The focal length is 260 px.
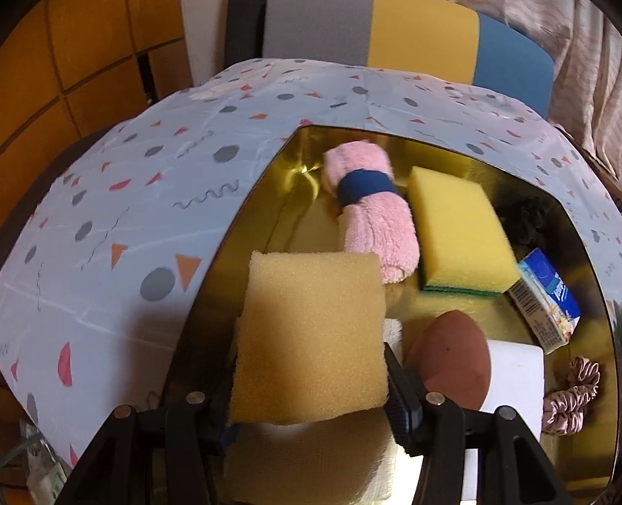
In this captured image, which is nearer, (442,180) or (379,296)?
(379,296)

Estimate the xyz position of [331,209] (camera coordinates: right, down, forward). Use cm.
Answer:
(1.6, -3.5, 21.1)

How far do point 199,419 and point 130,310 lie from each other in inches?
5.52

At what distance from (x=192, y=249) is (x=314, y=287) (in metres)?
0.134

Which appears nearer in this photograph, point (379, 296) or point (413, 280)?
point (379, 296)

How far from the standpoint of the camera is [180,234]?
0.201 metres

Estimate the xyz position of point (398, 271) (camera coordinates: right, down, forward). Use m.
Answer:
(0.050, 0.011, 0.144)

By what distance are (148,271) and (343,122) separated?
0.292 metres

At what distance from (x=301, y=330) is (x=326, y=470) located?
2.96 inches

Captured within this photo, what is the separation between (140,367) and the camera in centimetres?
13.1

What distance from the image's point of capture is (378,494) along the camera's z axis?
0.083 metres

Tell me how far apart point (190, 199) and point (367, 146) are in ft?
0.547

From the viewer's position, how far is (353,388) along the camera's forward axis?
79 millimetres

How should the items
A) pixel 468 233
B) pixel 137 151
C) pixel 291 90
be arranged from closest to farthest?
pixel 468 233 → pixel 137 151 → pixel 291 90

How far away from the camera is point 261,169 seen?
0.250 meters

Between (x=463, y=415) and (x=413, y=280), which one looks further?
(x=413, y=280)

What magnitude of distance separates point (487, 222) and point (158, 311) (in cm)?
24.6

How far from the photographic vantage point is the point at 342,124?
1.022 ft

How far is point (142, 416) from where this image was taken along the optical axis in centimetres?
5.8

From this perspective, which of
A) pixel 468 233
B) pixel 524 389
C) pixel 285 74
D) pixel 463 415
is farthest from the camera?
pixel 285 74

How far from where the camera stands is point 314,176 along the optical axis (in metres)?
0.237

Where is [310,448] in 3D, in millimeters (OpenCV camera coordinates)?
(-1, 91, 96)

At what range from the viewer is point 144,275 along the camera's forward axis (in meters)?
0.176
